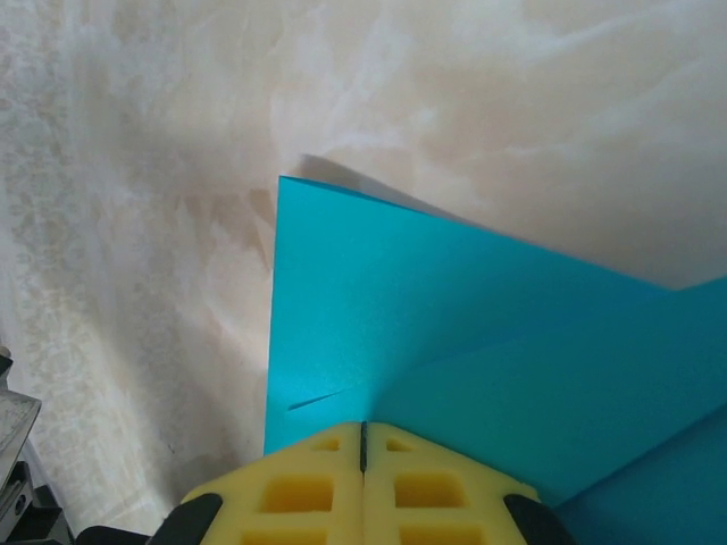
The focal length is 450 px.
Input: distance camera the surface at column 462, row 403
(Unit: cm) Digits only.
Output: 8
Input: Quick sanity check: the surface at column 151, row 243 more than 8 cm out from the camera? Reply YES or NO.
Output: YES
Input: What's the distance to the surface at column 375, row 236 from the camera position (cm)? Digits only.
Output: 8
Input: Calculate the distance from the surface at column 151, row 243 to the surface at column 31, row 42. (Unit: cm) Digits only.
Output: 17
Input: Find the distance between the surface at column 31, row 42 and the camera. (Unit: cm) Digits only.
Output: 24
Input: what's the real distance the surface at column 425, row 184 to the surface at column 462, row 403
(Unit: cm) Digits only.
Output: 4
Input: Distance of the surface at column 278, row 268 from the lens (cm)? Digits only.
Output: 11
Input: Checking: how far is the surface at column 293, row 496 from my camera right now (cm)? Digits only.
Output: 7
